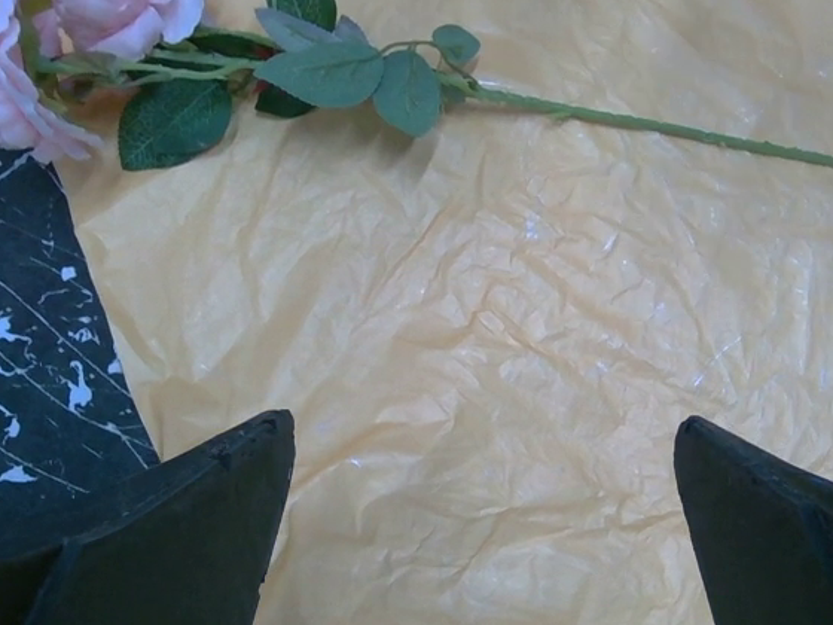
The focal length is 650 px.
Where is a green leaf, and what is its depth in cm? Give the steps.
Pixel: (176, 118)
Edges: (119, 125), (228, 125)
Size in the image = 228 − 119 = 109 px
Physical size ≈ 4.8 cm
Distance from the camera = focal length × physical size / size in the image = 650 × 4.8 / 109 = 28.6 cm
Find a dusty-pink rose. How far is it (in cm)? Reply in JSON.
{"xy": [115, 21], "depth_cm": 26.3}
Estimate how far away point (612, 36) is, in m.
0.350
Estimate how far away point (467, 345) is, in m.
0.305
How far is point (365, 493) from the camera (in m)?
0.269
